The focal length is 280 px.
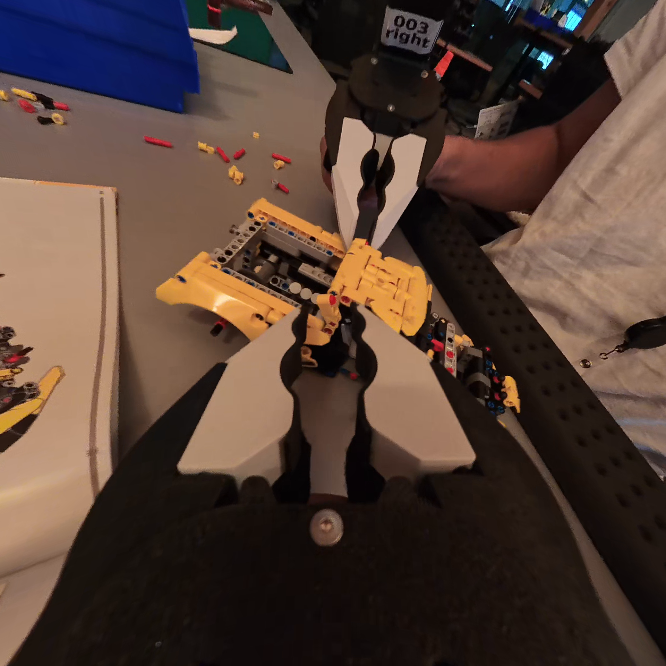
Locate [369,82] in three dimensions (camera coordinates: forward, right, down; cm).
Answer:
(21.2, 2.7, -19.0)

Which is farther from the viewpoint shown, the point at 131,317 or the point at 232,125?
the point at 232,125

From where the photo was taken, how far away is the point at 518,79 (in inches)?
135.32

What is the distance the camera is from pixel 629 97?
0.270 m

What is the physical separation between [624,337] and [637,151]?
174mm

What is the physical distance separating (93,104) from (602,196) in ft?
1.738

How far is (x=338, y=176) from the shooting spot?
203 mm

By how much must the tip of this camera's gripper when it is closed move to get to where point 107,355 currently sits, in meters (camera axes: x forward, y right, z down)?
(0.000, -0.124, 0.026)

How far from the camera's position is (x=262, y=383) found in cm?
8.6

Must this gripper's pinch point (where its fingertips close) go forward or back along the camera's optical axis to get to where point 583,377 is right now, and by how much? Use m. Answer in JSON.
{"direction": "forward", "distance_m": 0.140}

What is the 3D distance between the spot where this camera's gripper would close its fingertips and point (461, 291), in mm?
198

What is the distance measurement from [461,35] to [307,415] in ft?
13.281

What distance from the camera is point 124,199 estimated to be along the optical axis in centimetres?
23.4

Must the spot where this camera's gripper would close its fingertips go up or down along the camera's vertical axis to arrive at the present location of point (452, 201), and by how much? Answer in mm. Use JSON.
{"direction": "up", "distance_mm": 230}

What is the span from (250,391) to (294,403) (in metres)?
0.014

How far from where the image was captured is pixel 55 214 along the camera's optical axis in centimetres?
20.3

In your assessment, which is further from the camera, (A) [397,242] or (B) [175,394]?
(A) [397,242]

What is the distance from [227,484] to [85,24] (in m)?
0.425

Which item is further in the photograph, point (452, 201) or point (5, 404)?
point (452, 201)

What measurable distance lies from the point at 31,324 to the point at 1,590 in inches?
4.91

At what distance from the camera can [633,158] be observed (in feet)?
0.857

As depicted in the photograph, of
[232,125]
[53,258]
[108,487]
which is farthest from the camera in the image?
[232,125]

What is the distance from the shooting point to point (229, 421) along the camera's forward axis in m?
0.074

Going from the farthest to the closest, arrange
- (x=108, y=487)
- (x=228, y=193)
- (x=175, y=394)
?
(x=228, y=193), (x=175, y=394), (x=108, y=487)

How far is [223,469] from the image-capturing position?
0.063 meters

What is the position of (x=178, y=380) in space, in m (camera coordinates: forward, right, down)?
(0.169, -0.094, 0.029)

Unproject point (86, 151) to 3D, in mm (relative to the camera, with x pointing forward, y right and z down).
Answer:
(250, -221, -163)
